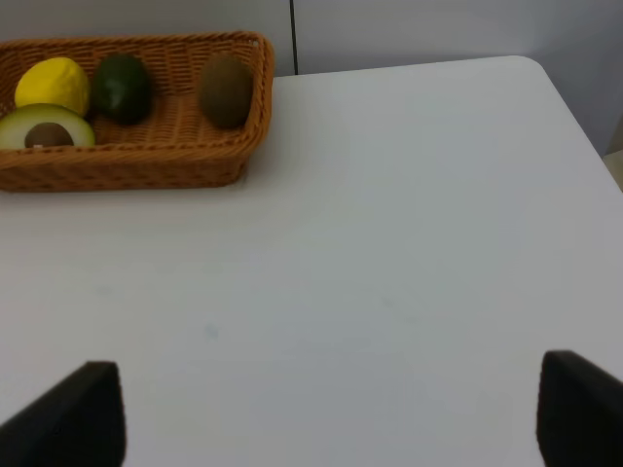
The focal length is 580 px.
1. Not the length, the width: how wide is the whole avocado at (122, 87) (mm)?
56 millimeters.
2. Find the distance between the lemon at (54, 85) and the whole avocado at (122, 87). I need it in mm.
61 millimeters.
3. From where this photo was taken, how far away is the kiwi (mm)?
559 millimeters.
